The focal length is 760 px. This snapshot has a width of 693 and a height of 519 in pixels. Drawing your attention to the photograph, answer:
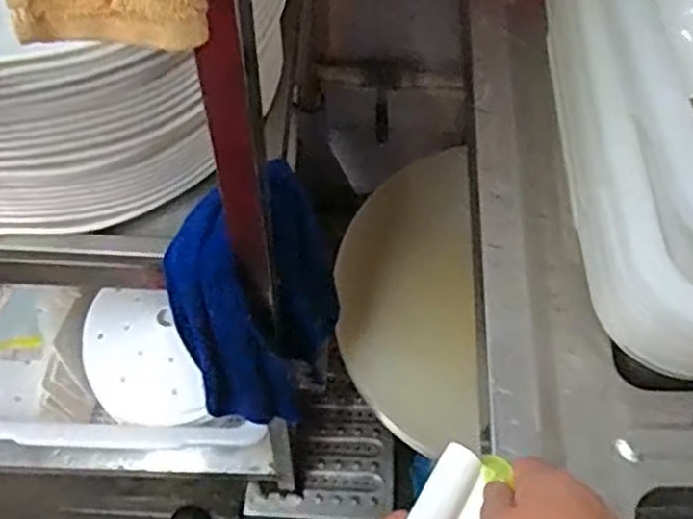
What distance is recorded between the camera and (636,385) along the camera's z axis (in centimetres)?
50.7

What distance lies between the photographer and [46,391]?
1.018m

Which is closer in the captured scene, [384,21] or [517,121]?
[517,121]

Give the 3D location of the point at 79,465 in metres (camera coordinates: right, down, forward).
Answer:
(-0.395, 0.306, 1.138)

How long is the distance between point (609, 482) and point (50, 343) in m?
0.770

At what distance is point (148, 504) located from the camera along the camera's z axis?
3.931 ft

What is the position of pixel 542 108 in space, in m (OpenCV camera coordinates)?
(0.158, -0.122, 0.608)

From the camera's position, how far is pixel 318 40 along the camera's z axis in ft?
3.418

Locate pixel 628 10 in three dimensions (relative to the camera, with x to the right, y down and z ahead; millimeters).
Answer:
(170, -151, 454)

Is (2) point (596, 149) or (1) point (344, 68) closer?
(2) point (596, 149)

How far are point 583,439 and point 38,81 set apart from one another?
38.3cm

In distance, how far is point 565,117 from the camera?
1.861 feet

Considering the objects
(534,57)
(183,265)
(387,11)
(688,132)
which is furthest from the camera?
(387,11)

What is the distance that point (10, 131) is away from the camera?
412 mm

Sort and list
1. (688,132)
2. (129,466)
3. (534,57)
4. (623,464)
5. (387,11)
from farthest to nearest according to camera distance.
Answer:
(129,466) → (387,11) → (534,57) → (623,464) → (688,132)

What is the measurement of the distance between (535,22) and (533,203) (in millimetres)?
189

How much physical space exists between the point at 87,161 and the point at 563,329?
34.0 cm

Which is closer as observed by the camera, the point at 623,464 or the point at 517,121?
the point at 623,464

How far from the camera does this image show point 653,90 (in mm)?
433

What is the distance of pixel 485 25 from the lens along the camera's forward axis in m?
0.639

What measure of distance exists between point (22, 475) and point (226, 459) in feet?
1.049

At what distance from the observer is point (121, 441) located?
97.8cm

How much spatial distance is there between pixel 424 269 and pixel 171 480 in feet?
1.831
